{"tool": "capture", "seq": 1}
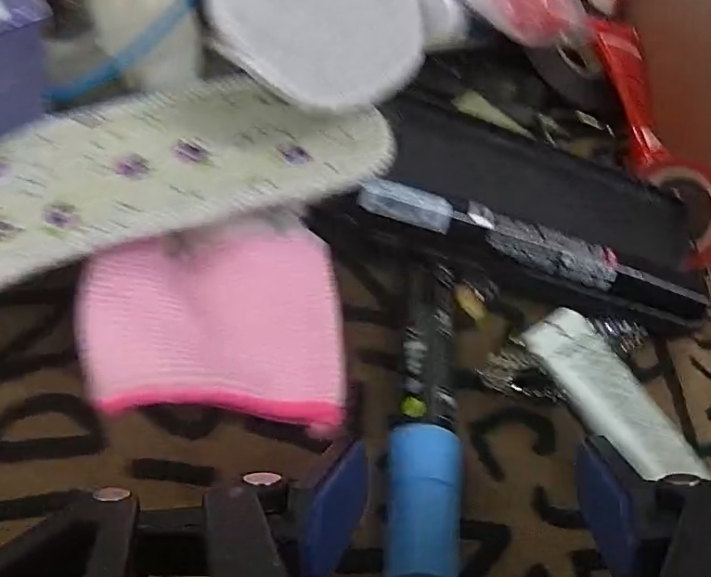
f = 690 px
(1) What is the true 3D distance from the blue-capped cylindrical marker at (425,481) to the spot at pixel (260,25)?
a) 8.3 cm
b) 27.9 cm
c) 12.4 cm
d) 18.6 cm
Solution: c
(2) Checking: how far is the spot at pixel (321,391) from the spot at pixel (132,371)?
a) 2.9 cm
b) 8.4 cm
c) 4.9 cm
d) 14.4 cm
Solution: c
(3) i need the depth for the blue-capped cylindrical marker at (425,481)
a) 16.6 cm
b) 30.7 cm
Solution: a
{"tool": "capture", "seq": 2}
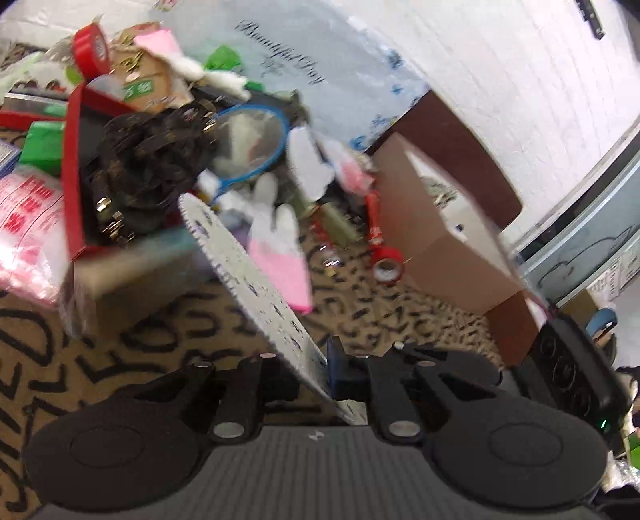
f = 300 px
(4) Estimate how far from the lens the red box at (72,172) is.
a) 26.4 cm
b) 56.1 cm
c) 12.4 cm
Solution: c
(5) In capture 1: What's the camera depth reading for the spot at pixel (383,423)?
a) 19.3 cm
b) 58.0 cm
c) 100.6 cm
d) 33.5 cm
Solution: a
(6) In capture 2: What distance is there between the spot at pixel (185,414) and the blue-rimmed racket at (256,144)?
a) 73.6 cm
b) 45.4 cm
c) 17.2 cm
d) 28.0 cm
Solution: d
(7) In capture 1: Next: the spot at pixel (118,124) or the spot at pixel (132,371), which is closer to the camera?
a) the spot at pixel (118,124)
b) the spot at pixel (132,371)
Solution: b
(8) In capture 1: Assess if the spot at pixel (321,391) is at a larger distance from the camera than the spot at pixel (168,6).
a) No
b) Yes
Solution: a
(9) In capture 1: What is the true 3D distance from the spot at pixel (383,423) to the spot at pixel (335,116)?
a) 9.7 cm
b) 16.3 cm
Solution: a
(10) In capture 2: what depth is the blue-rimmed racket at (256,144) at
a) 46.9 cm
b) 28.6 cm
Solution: b
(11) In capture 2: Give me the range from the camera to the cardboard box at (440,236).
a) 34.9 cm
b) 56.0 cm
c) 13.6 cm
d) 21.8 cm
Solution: a
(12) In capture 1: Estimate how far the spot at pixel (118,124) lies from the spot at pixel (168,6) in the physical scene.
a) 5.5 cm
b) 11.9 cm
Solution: a
